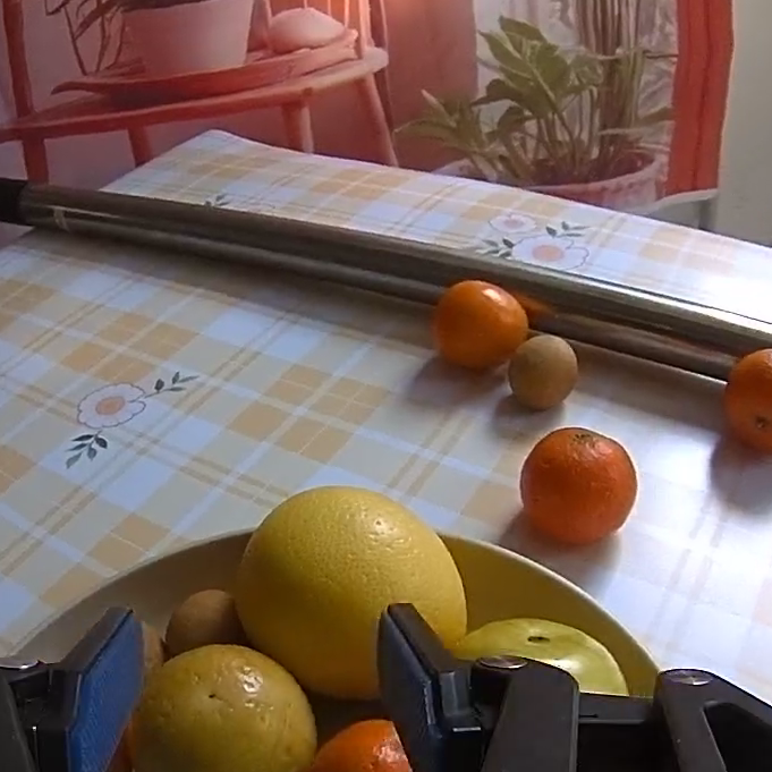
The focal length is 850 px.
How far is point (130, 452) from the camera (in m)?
0.34
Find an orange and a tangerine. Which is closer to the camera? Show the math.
Orange: at (579, 484), depth: about 24.8 cm
Tangerine: at (478, 321), depth: about 32.6 cm
Comparison: 24.8 < 32.6
Answer: orange
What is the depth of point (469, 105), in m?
0.95
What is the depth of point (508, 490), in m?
0.29
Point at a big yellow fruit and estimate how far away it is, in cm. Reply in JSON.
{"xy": [220, 730], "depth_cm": 18.1}
